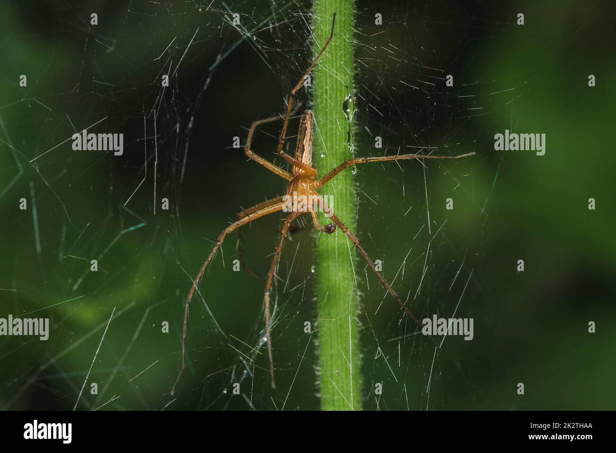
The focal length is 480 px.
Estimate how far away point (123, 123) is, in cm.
5.6
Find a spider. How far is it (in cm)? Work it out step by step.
Position in the image: (288, 204)
Edge pixels: (171, 392), (334, 13)
Apparent span = sqrt((334 - 171)^2 + (392 - 13)^2) = 413 px
True span ≈ 4.5 cm
Distance = focal length * true span / apparent span = 480 * 4.5 / 413 = 5.2 cm
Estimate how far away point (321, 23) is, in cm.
5.0
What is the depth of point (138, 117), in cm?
5.6
